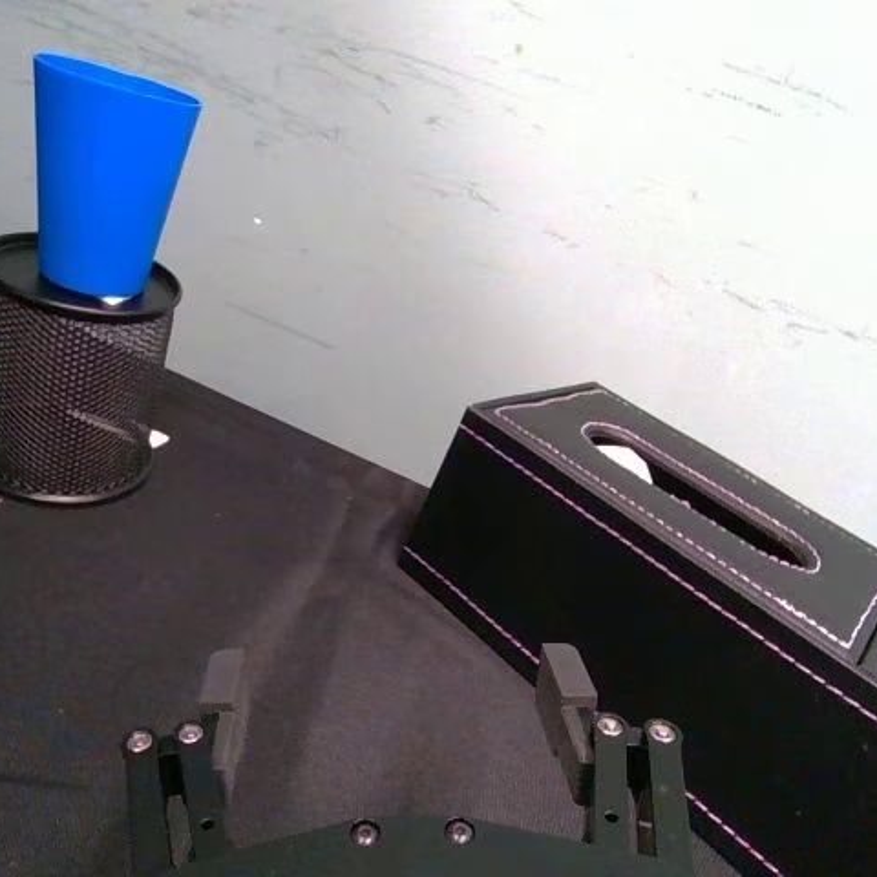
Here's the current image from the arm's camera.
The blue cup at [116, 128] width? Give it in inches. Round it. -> 2
